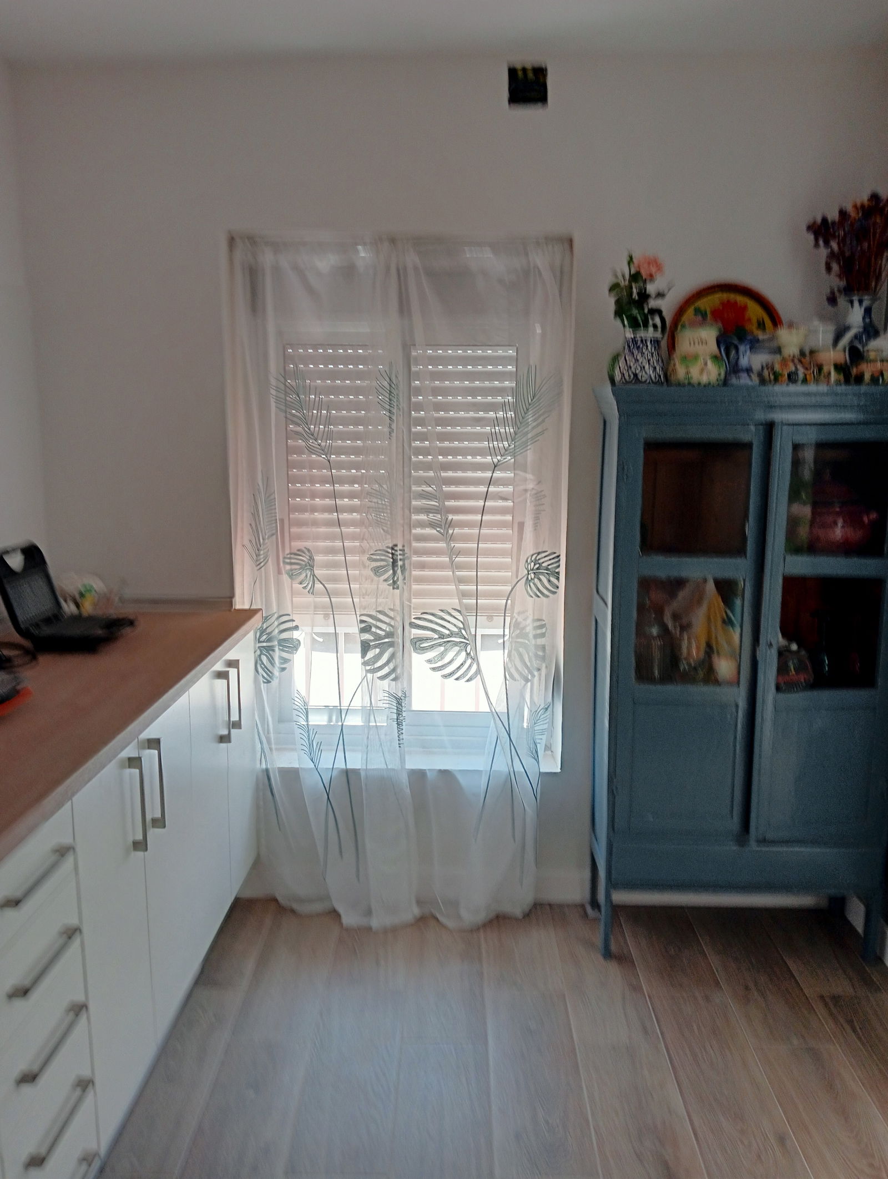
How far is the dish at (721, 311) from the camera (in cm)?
262.3
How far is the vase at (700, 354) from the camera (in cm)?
251.5
